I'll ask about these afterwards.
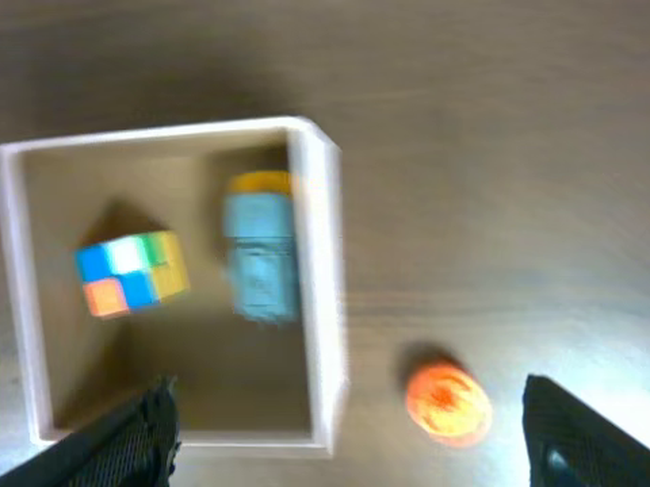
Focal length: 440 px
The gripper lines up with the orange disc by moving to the right.
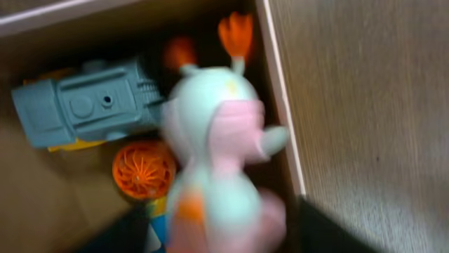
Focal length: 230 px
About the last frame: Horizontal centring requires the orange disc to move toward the right.
